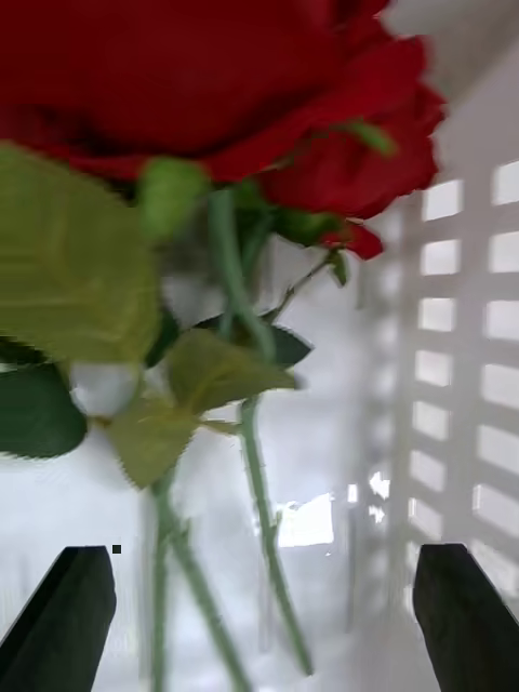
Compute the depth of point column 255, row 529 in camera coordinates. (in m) Close to 0.216 metres.
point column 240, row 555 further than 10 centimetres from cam yes
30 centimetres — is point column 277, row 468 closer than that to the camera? yes
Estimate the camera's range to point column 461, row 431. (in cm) It's roughly 19.1 centimetres from the lens.
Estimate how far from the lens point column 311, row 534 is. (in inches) Its depth is about 8.8 inches.
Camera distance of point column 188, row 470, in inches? I'd estimate 8.0 inches.
